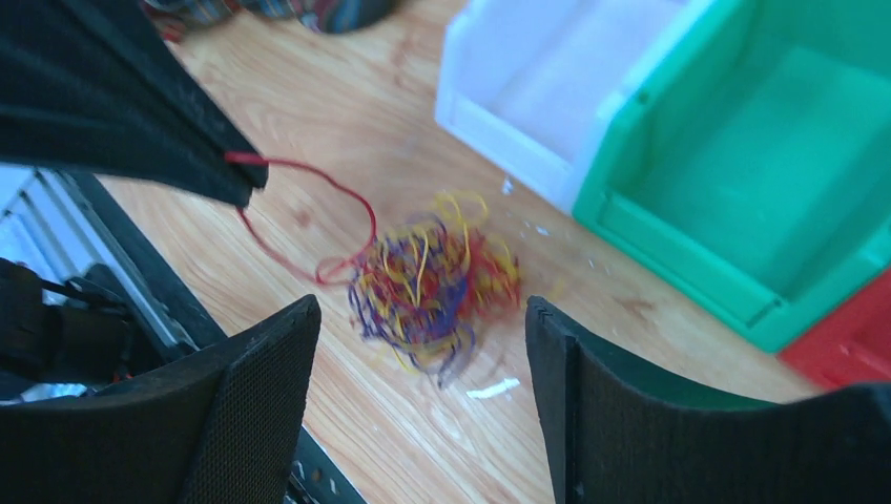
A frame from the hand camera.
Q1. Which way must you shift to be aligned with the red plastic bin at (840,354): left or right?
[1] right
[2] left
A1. 1

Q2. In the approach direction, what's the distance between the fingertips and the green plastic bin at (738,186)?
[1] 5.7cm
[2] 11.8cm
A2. 2

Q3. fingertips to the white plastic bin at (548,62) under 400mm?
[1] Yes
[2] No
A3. 1

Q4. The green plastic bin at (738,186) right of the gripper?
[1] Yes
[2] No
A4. 1

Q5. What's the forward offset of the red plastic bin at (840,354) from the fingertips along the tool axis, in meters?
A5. 0.008m

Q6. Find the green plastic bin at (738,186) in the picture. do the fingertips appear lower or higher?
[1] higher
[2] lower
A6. 2

